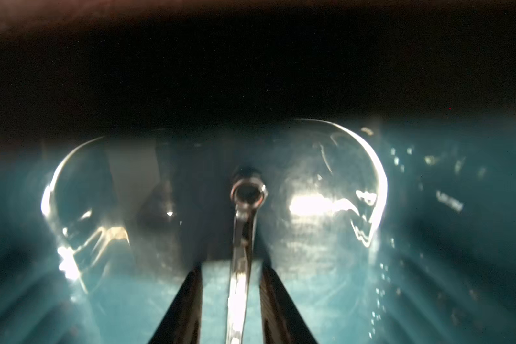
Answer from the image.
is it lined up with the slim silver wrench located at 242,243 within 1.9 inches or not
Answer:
yes
